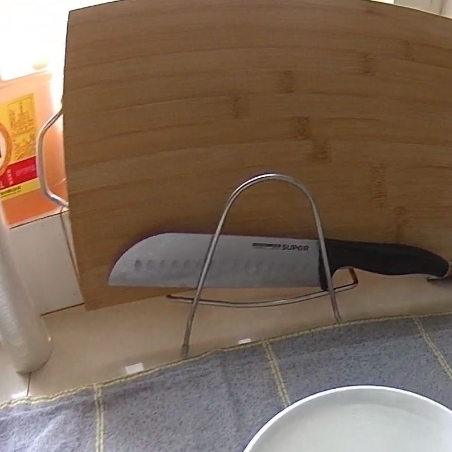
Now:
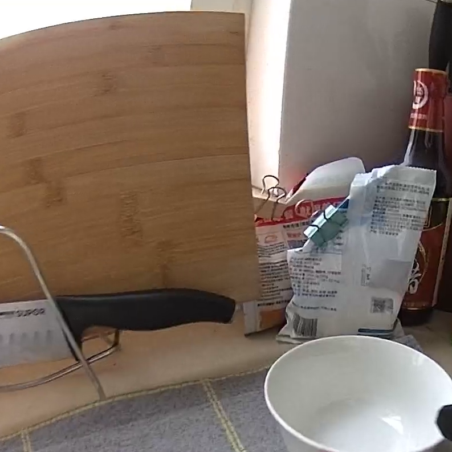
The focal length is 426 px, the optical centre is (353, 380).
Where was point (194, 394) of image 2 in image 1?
[407, 325]
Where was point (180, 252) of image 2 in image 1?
[411, 217]
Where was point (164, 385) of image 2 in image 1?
[380, 315]
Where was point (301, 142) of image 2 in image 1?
out of view
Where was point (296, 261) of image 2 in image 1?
out of view
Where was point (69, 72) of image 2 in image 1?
[332, 45]
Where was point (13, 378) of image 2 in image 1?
[229, 292]
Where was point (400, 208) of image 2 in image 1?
out of view
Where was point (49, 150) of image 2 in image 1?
[315, 112]
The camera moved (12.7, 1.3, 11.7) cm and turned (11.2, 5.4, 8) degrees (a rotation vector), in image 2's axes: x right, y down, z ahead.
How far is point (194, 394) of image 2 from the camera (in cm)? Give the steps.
Same point in image 1: (407, 325)
Lens distortion: too large to triangulate
Depth by eye ≈ 29.6 cm
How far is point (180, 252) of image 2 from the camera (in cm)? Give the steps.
Same point in image 1: (411, 217)
Lens distortion: too large to triangulate
Depth by eye ≈ 28.2 cm
